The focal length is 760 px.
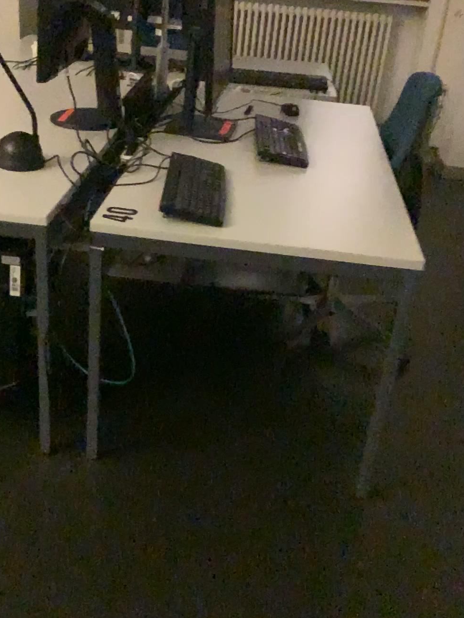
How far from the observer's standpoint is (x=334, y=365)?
2.76 metres

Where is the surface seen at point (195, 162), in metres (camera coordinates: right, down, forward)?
(-0.11, -0.43, 2.21)

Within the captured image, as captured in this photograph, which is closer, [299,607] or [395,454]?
[299,607]

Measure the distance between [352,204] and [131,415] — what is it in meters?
0.94

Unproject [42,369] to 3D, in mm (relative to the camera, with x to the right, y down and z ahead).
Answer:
(-511, 162, 2020)

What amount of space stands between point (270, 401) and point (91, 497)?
2.43 ft

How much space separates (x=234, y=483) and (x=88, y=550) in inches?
18.7

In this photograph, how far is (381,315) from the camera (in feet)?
9.57

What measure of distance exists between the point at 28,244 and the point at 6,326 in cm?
28

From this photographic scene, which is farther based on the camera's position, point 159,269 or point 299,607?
point 159,269

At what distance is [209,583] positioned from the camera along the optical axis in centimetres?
181

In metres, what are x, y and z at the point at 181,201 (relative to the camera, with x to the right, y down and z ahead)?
(-0.13, -0.28, 1.97)

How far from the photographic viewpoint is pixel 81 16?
91.1 inches

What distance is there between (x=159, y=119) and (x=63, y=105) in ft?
1.26

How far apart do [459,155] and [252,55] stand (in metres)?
1.47

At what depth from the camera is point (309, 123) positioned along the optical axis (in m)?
2.94

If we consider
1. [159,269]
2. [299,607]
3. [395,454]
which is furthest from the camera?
[159,269]

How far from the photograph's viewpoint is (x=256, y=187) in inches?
85.9

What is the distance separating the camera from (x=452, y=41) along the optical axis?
186 inches

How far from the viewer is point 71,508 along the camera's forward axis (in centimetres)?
198

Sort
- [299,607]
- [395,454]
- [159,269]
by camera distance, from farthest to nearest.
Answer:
[159,269] > [395,454] > [299,607]

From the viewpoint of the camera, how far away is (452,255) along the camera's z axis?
3808 mm
